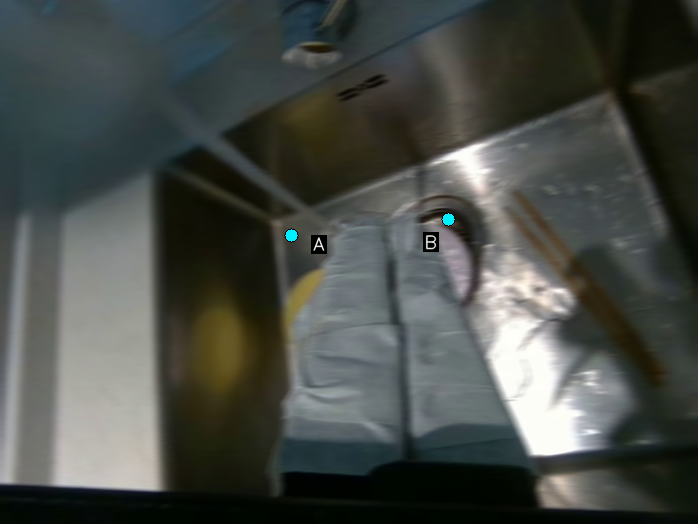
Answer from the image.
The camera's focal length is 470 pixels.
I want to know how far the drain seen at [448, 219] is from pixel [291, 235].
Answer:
228 mm
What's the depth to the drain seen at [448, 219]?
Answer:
579 mm
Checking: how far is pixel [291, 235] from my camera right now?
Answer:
676 mm
